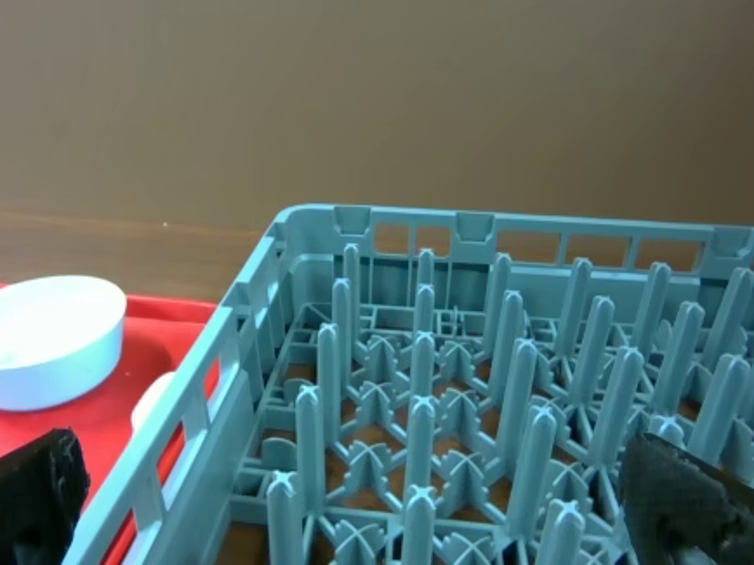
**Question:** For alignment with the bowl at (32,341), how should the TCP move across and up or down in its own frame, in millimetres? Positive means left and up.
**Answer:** 242, -164

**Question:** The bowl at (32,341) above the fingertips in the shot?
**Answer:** yes

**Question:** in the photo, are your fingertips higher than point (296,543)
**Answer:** yes

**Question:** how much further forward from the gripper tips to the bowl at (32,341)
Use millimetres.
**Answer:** 280

